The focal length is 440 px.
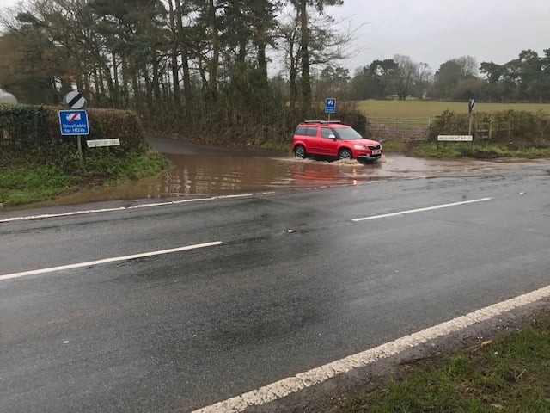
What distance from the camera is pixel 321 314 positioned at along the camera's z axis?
4586mm

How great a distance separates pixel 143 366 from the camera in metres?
3.62

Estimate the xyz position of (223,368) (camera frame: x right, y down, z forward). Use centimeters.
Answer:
(-42, 131, 358)

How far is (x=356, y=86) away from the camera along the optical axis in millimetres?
30203

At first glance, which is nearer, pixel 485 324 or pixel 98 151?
pixel 485 324

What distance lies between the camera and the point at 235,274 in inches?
226

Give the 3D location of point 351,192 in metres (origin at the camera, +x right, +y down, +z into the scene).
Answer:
(2.21, -0.41, 12.70)

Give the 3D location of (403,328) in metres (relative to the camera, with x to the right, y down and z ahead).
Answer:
(1.25, 1.18, 4.30)

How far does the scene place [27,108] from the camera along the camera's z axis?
14.4 metres

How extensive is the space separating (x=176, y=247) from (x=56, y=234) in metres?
2.53

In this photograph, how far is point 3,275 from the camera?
226 inches

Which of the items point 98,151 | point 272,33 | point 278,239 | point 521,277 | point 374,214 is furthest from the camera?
point 272,33

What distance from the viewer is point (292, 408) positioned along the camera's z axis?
3.08 meters

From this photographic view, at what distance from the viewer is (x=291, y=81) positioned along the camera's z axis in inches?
1145

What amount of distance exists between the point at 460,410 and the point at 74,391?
2.72 metres

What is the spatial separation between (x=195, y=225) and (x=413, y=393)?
20.0 ft

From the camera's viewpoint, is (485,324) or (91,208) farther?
(91,208)

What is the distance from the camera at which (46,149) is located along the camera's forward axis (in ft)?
47.9

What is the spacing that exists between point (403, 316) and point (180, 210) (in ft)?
22.0

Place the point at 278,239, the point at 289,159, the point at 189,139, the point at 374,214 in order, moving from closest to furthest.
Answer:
the point at 278,239 < the point at 374,214 < the point at 289,159 < the point at 189,139

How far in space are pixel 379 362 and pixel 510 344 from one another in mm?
1130

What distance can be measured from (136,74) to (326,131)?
25965mm

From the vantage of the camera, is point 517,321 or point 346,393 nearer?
point 346,393
